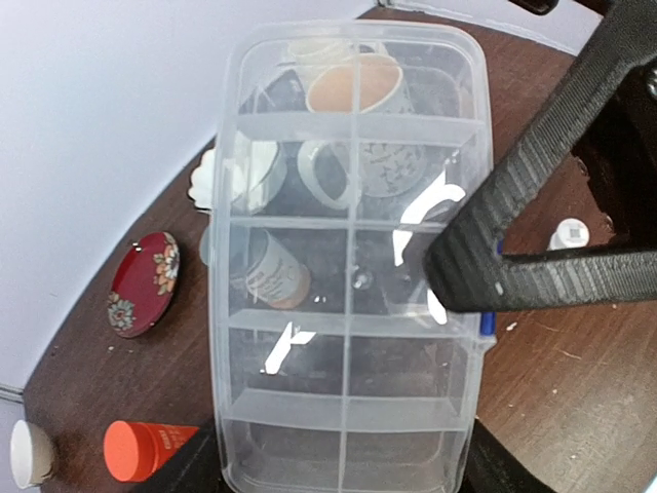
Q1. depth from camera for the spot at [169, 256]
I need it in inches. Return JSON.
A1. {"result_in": 17.0}

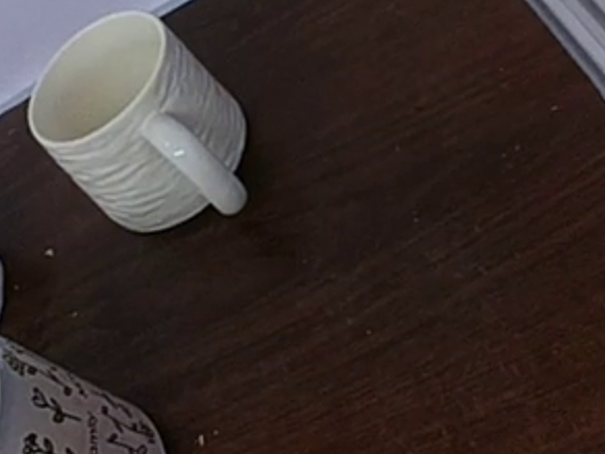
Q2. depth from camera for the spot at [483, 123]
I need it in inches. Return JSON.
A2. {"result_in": 13.8}

